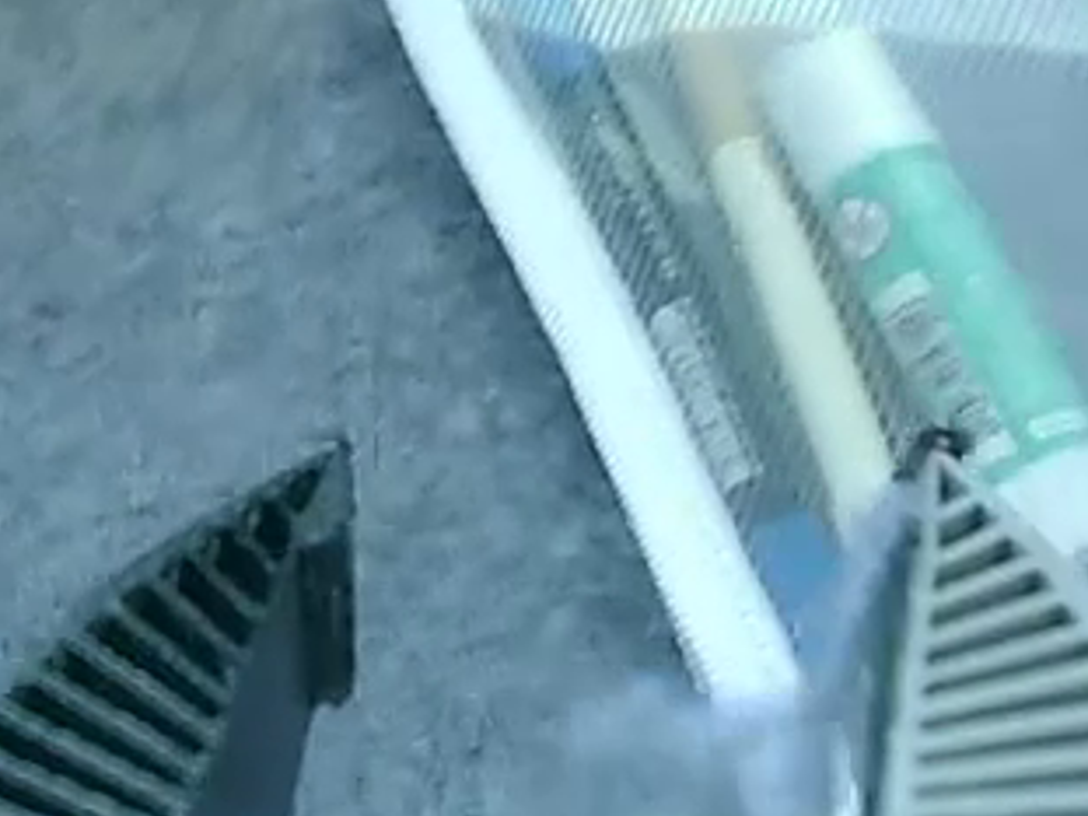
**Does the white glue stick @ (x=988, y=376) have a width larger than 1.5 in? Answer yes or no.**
no

